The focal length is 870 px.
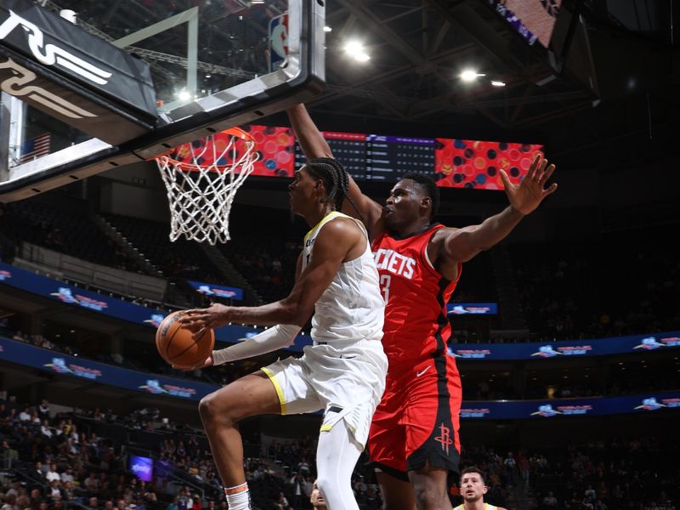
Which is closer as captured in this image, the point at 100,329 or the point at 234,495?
the point at 234,495

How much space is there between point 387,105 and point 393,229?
21282 millimetres

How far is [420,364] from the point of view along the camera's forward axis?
4.56 m

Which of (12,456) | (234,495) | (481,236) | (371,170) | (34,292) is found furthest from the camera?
(371,170)

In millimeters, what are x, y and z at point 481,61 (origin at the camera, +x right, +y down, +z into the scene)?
(3641, -4975, 22297)

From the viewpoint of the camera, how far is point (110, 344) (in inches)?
998

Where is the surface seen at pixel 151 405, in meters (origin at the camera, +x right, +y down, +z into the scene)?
(-5.58, 4.45, 25.69)

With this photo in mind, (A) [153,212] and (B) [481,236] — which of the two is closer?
(B) [481,236]

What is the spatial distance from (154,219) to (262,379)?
25.6 meters

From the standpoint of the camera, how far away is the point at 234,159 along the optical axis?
11297 millimetres

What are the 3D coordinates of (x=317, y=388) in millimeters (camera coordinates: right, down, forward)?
(-101, 598, 3895)

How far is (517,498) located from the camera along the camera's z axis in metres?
23.9

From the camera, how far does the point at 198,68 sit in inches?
177

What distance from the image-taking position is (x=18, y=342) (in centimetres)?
2050

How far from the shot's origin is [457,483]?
66.7 feet

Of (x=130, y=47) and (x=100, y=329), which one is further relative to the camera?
(x=100, y=329)

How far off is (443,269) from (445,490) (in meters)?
1.14

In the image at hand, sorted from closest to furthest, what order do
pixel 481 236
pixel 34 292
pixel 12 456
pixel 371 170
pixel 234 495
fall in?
pixel 234 495
pixel 481 236
pixel 12 456
pixel 34 292
pixel 371 170

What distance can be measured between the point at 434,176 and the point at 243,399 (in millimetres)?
22905

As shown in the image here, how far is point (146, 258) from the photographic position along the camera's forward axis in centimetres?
2662

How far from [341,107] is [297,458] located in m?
11.3

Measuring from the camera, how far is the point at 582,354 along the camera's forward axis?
26578mm

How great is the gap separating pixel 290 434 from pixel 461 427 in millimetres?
5690
